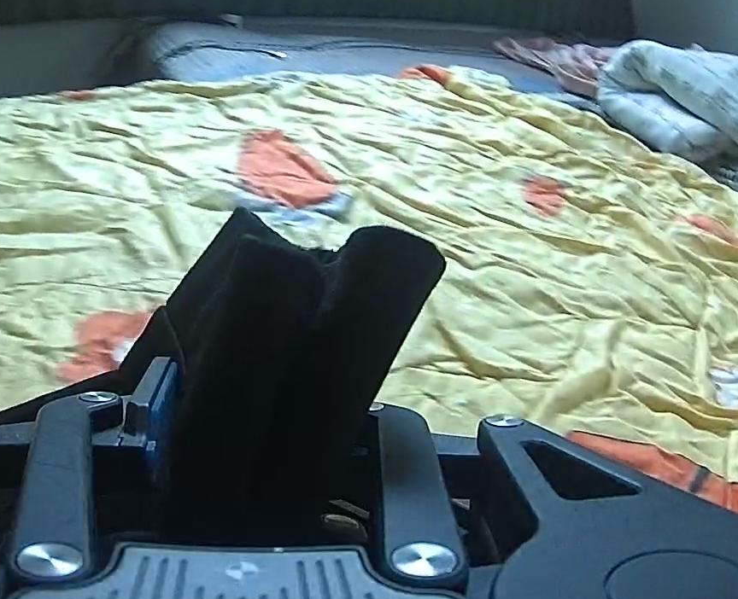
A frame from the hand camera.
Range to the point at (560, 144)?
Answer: 72.1 cm
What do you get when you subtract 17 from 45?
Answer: Subtracting 17 from 45 gives 28.
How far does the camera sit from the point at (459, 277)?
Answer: 46.2 cm
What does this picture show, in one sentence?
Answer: A gripper holds a dark item in front of a bed covered with a wrinkled yellow cloth that has orange patches.
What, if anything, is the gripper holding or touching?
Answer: It is holding a folded black item that looks like fabric.
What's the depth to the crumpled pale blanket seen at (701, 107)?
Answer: 93.2 cm
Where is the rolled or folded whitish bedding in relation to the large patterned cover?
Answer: Beside its far right edge
